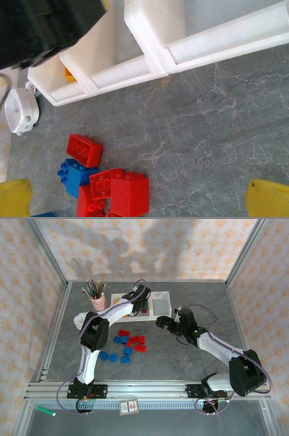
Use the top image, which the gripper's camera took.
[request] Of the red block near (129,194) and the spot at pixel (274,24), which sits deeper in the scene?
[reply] The red block near (129,194).
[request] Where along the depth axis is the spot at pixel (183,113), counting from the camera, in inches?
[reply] Around 9.0 in.
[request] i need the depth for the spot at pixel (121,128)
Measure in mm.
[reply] Around 291 mm.
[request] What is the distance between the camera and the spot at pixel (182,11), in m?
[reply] Around 0.239 m.
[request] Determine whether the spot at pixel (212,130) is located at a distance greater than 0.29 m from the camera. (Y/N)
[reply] N.
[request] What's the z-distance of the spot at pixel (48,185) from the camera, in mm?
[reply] Around 411 mm.
